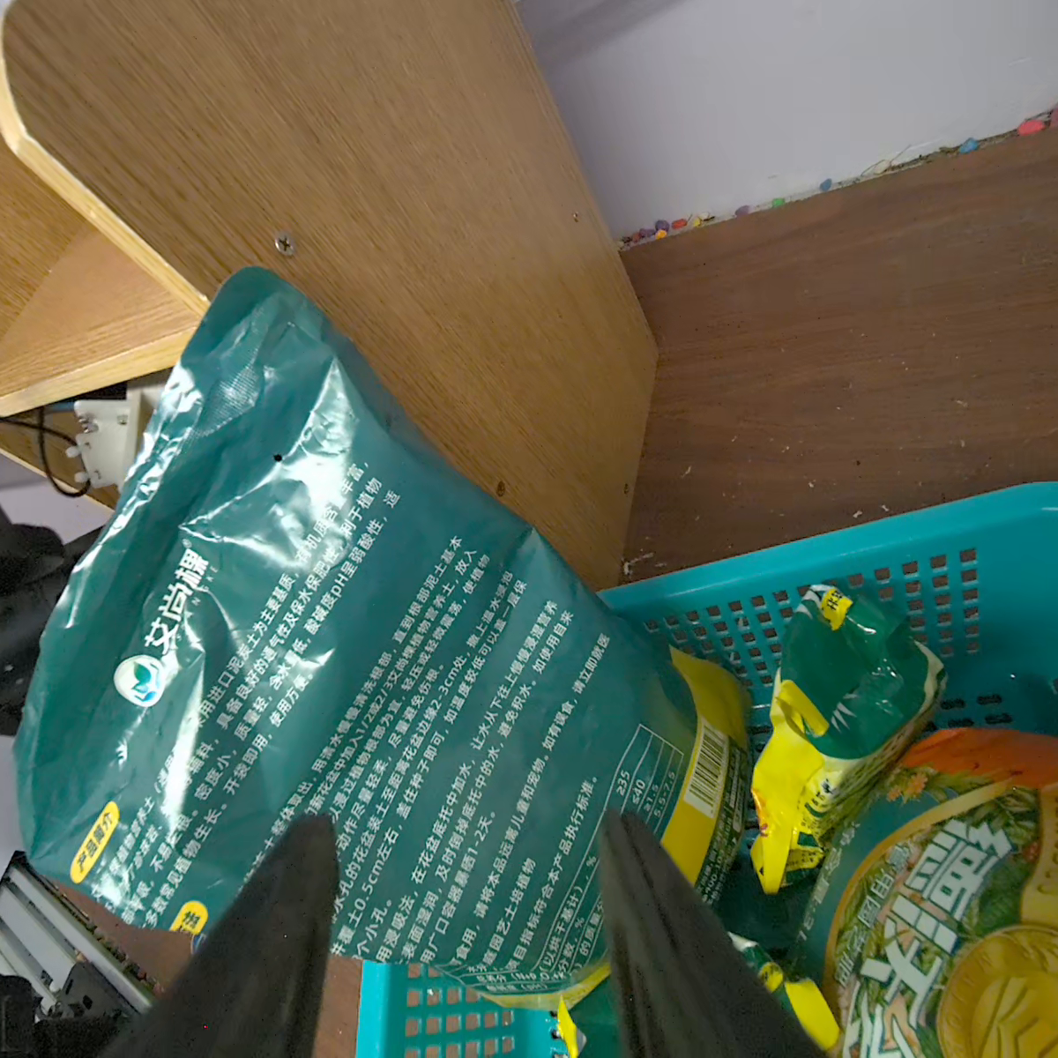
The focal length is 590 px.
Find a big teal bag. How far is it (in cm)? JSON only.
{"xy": [323, 637], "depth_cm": 20.4}
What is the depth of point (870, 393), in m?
0.404
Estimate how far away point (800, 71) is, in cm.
47.1
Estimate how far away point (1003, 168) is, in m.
0.429
